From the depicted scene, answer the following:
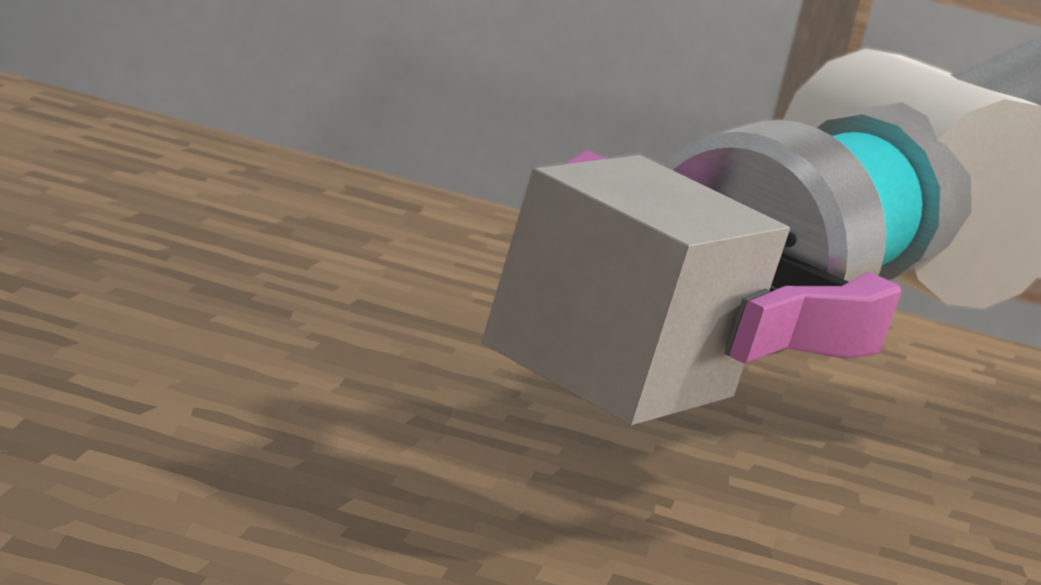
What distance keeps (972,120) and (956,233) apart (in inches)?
1.71

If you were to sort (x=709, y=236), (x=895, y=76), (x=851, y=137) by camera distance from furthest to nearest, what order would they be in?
1. (x=895, y=76)
2. (x=851, y=137)
3. (x=709, y=236)

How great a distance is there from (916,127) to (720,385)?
0.20 meters

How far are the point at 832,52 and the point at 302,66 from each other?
197.6 cm

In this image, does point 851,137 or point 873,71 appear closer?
point 851,137

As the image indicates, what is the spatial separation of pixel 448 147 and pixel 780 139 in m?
3.56

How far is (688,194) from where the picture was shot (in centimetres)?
76.2

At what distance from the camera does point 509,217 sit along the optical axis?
1.28 m

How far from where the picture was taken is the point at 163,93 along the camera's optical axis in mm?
4315

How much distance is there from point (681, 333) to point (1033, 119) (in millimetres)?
268

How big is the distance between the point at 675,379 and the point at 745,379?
1.013 ft

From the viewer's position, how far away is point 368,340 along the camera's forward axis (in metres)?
0.96

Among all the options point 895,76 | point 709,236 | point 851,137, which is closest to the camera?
point 709,236

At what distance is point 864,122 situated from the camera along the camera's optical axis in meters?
0.92

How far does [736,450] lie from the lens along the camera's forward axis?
3.055 ft

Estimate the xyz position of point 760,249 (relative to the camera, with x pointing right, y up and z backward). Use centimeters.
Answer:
(7.2, 1.3, -75.1)

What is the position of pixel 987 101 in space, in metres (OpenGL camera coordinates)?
(0.174, 0.071, -0.937)

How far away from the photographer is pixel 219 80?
169.94 inches

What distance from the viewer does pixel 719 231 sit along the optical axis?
73.5cm

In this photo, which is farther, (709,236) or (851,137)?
(851,137)

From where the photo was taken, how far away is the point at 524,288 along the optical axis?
0.75 meters

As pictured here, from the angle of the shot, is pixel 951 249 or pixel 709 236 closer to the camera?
pixel 709 236

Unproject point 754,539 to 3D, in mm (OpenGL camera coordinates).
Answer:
(76, -81, -825)
